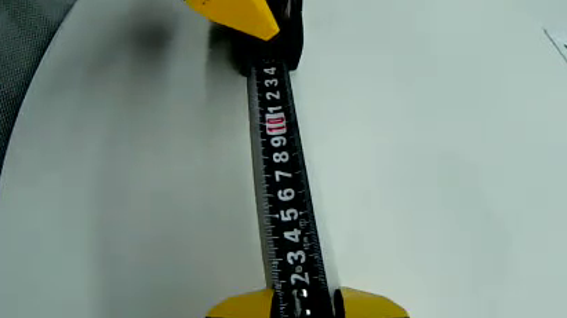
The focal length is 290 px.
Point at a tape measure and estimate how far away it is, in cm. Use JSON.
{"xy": [291, 242], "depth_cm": 11.7}
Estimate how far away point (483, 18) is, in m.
0.236
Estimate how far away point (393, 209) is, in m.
0.145
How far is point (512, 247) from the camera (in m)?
0.136
